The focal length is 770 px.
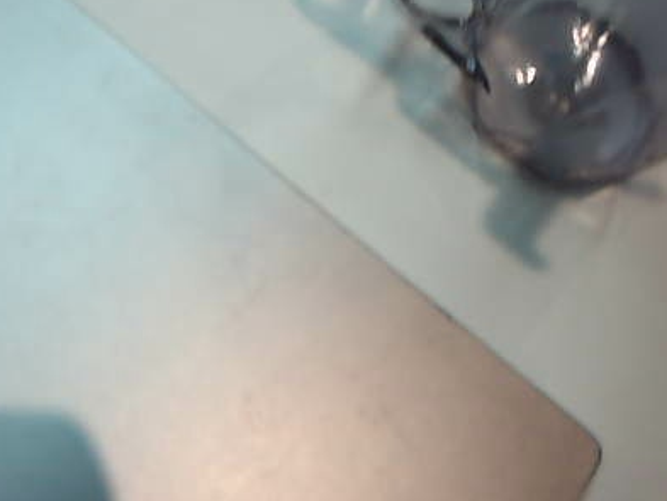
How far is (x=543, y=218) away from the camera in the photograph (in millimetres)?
218

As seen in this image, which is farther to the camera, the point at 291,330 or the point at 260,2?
the point at 260,2

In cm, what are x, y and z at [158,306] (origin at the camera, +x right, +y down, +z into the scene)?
(-3.8, 1.2, 16.3)

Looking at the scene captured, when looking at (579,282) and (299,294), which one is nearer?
(299,294)

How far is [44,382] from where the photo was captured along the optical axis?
0.501 ft

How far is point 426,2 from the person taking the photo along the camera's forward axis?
0.230m

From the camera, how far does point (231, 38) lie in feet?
0.688

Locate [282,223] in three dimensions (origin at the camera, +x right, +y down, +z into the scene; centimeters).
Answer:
(-1.2, -0.6, 17.7)

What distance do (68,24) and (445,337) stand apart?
11.3cm

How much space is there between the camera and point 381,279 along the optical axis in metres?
0.180

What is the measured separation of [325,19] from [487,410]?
116mm

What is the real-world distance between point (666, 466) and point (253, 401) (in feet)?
0.375

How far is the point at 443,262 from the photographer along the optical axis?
0.678 feet

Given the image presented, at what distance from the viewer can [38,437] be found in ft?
0.490

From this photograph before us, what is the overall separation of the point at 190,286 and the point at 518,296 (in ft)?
0.300

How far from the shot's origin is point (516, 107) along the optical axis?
21.3 centimetres

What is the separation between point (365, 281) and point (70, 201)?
0.224ft

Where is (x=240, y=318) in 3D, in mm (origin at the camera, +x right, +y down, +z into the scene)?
(-20, 15, 168)

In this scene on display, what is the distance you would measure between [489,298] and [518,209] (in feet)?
0.091

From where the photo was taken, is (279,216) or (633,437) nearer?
(279,216)

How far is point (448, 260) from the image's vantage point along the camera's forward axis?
207 mm
